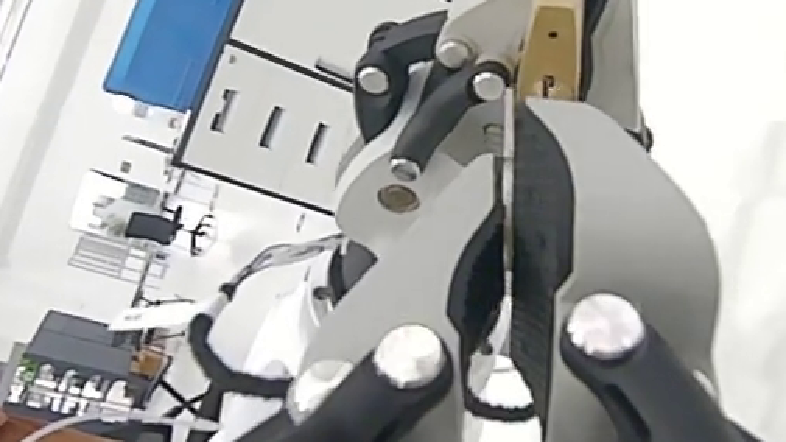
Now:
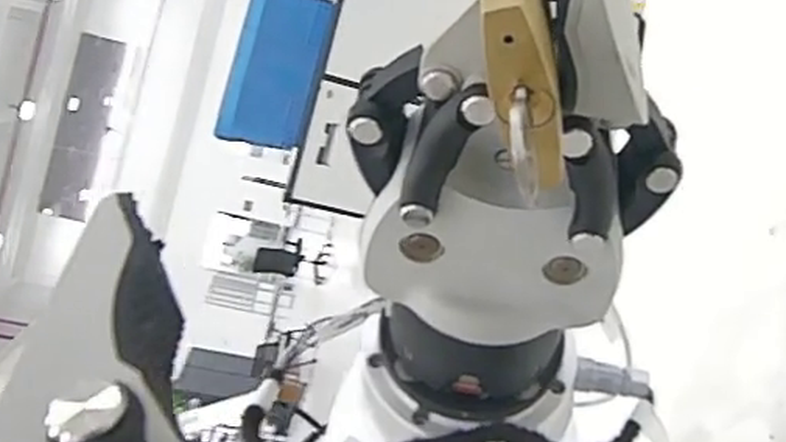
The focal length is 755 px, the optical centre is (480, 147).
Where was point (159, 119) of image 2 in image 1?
[36, 65]
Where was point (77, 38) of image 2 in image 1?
out of view
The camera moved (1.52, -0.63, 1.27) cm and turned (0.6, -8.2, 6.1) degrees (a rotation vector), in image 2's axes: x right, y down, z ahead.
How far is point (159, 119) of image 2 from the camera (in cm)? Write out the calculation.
Match in image 1: (36, 65)
Lens distortion: too large to triangulate
Depth: about 615.7 cm
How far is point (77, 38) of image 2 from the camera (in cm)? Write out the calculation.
Match in image 1: out of view, so can't triangulate
Depth: about 616.1 cm
